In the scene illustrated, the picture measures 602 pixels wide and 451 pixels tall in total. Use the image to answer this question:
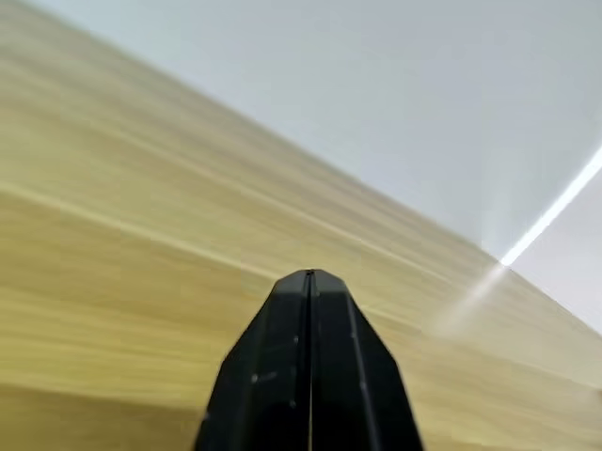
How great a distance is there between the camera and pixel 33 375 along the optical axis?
0.093 meters

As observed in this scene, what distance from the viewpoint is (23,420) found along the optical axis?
0.083 metres

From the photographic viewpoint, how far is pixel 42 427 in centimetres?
8.5

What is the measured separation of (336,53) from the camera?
44.1 cm

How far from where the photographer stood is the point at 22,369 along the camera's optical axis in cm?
9.3

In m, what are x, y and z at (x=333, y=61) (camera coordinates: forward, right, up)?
(0.447, 0.043, 0.287)

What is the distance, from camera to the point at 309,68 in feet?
1.467

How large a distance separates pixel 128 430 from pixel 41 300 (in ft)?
0.205

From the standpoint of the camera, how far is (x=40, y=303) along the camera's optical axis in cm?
11.1

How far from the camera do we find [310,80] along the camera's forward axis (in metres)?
0.458

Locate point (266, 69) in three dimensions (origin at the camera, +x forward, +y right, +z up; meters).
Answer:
(0.442, -0.061, 0.271)

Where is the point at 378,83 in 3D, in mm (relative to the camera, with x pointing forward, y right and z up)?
(476, 121, 270)

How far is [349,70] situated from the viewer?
458 millimetres
